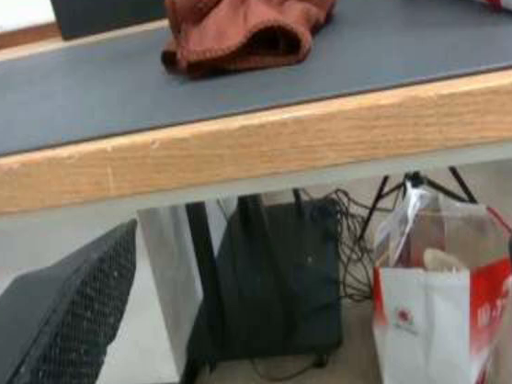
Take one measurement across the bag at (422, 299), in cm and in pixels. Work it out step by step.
Real size ≈ 28.2 cm
Edges: (373, 285), (502, 322)
Size in the image = √((502 - 373)² + (322 - 285)²) = 134 px
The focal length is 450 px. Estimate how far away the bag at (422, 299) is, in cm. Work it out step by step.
Distance from the camera = focal length · real size / size in the image = 450 · 28.2 / 134 = 94.7 cm
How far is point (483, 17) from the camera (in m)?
0.291
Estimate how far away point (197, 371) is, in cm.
125.0
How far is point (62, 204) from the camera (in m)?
0.235
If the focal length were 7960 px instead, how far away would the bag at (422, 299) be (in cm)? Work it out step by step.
Distance from the camera = focal length · real size / size in the image = 7960 · 28.2 / 134 = 1675.2 cm
